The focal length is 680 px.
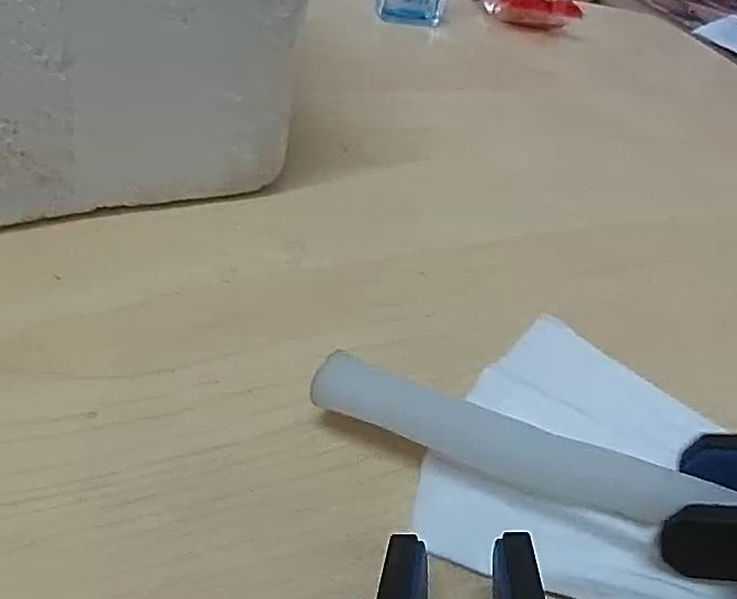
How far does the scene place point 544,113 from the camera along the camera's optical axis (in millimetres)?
337

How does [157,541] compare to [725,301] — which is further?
[725,301]

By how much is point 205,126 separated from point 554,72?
260 millimetres

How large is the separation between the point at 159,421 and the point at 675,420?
138 mm

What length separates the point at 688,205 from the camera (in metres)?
0.286

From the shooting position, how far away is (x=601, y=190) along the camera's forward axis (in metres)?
0.280

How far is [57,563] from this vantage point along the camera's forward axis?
12.4cm

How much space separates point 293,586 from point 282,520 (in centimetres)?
1.6

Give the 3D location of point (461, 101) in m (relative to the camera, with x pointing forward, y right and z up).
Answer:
(0.328, 0.044, 0.100)

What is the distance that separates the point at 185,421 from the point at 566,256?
14.5cm

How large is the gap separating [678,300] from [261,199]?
0.153m

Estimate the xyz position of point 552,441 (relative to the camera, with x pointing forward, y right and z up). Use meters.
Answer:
(0.145, 0.041, -0.032)

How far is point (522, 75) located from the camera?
1.242 ft

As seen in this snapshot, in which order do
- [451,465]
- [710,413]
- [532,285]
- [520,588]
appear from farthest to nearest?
[532,285] → [710,413] → [451,465] → [520,588]

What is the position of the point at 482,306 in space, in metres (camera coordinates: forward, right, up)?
(0.206, 0.035, -0.002)

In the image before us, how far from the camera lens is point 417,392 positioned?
0.499 ft

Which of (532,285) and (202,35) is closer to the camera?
(202,35)

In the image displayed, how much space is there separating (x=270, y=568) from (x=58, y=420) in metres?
0.066

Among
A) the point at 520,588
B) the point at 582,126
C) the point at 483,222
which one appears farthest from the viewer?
the point at 582,126

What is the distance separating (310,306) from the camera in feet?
0.639

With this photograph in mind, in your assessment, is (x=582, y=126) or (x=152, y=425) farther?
(x=582, y=126)

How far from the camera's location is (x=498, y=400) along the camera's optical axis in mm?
175

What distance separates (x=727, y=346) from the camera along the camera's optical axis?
0.210m
